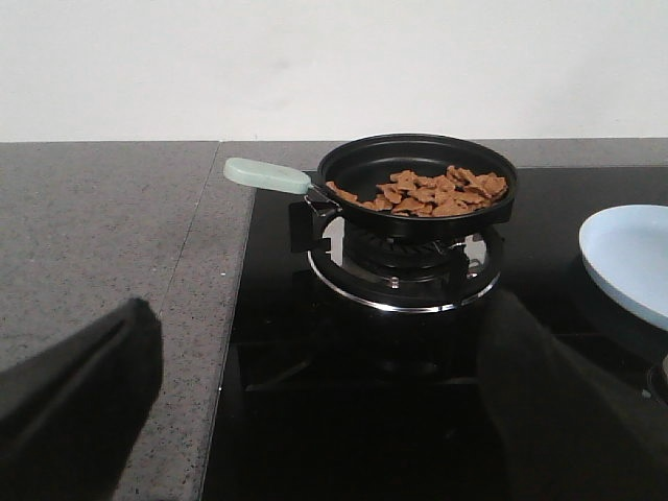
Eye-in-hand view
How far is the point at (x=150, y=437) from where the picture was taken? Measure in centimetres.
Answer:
32.0
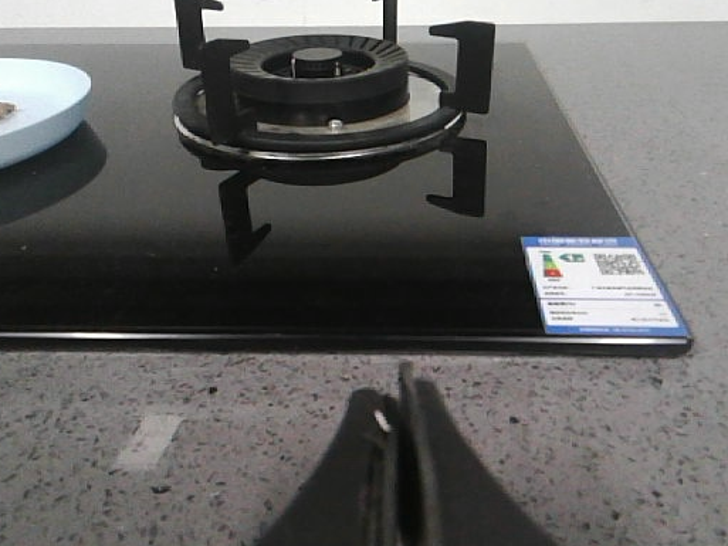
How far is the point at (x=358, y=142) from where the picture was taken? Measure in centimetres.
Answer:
36.1
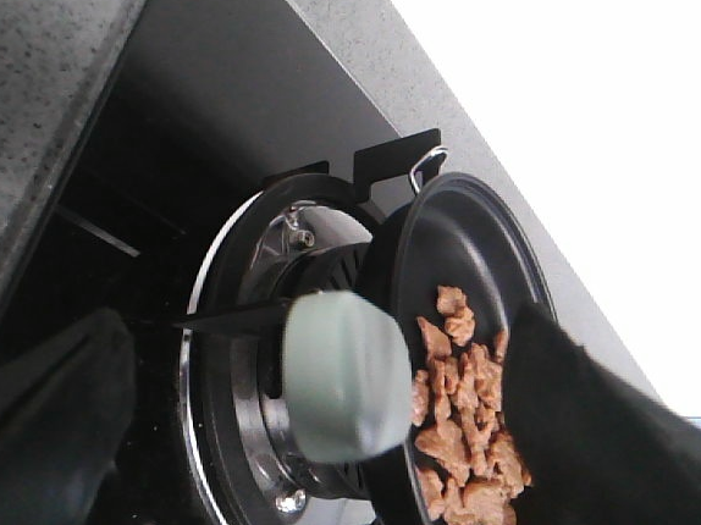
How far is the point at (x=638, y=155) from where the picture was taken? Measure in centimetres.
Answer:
52.2
